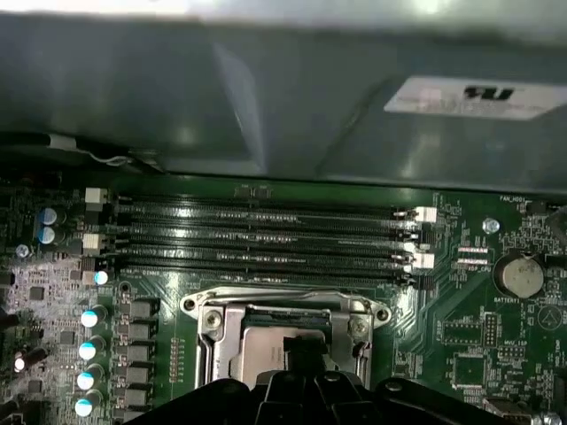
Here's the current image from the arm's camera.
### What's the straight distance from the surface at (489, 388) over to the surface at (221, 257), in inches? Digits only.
5.8

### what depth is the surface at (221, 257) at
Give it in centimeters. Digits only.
17.0

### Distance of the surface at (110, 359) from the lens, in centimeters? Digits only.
17.0

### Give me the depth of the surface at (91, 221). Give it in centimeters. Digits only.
15.4

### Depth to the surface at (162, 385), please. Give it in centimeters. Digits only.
17.0

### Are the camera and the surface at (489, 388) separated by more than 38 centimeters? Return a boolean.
False

